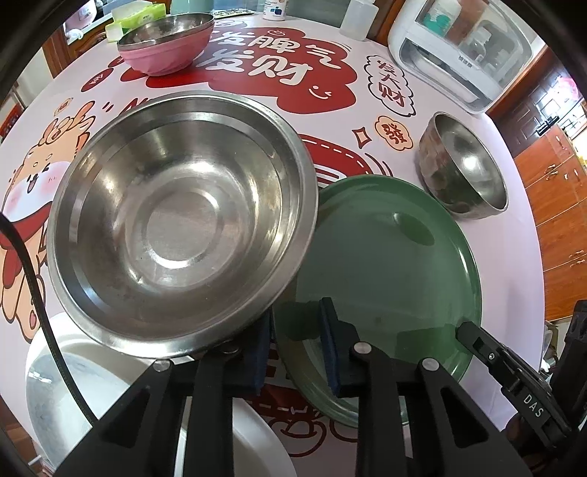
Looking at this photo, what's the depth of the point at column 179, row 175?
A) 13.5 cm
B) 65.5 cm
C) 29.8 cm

A

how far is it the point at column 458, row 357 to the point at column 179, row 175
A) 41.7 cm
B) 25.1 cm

B

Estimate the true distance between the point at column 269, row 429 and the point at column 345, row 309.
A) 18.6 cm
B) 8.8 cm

B

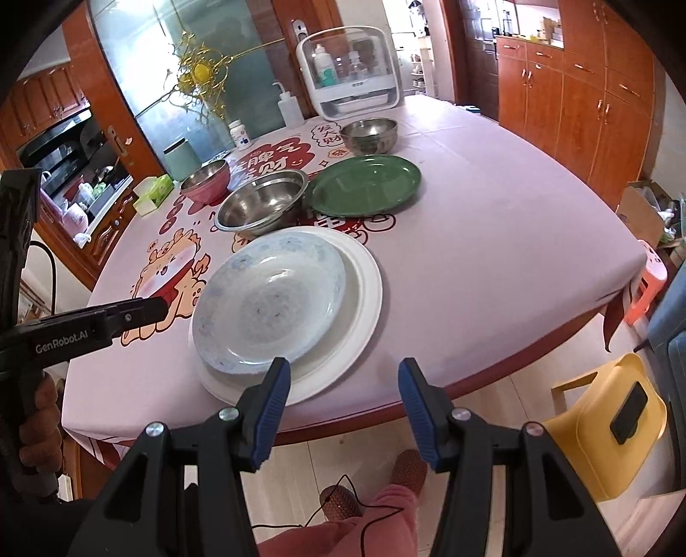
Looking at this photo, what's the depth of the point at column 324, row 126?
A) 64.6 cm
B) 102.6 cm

A

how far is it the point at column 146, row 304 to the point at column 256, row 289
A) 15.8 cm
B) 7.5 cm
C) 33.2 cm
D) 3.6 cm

A

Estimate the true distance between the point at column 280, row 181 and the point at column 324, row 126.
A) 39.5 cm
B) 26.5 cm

A

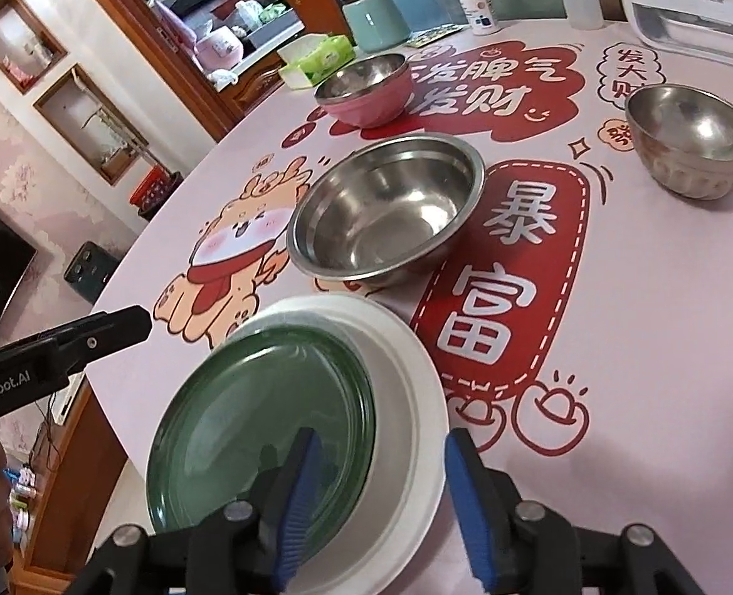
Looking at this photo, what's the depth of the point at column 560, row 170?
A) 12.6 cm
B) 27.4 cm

B

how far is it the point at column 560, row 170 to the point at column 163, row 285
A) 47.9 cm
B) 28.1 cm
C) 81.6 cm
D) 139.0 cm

A

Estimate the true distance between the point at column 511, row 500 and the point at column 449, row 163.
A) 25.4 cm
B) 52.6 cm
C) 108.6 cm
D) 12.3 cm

A

